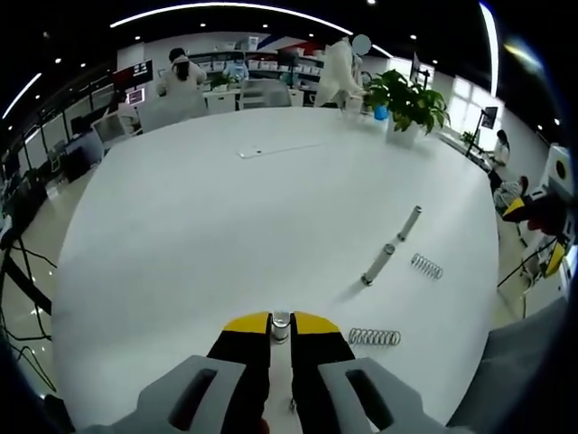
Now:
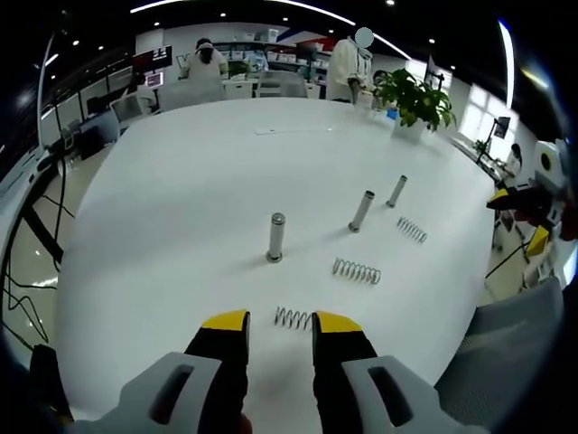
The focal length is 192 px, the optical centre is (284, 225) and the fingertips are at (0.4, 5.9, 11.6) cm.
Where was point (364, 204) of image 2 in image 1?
[382, 259]
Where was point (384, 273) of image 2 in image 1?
[402, 333]
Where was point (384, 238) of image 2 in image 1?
[399, 285]
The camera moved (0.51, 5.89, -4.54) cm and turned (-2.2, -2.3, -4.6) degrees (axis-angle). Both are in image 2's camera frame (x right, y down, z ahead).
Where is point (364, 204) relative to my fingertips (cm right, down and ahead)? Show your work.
In image 1: (382, 259)
Lens distortion: too large to triangulate
Estimated depth ≈ 20.8 cm
Right of the camera ≈ 9.3 cm
Down from the camera ≈ -2.4 cm
Offset = (right, down, depth) - fingertips = (9.3, -2.4, 20.8) - (0.4, 5.9, 11.6) = (8.9, -8.3, 9.2) cm
Would the fingertips close on that exact spot? no
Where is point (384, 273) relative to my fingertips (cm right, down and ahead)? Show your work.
In image 1: (402, 333)
Lens distortion: too large to triangulate
Estimated depth ≈ 19.7 cm
Right of the camera ≈ 11.7 cm
Down from the camera ≈ 5.6 cm
Offset = (right, down, depth) - fingertips = (11.7, 5.6, 19.7) - (0.4, 5.9, 11.6) = (11.3, -0.3, 8.1) cm
Would the fingertips close on that exact spot? no
